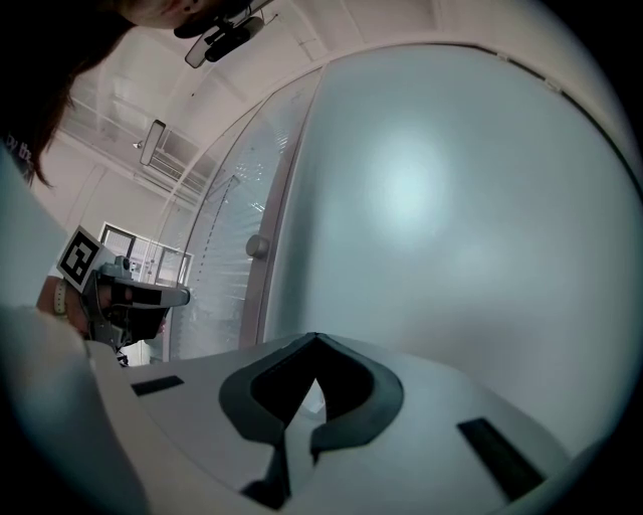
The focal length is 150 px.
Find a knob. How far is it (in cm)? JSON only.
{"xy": [257, 245], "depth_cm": 19.0}
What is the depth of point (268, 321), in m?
0.182
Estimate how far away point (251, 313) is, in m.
0.185
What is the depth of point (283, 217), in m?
0.214
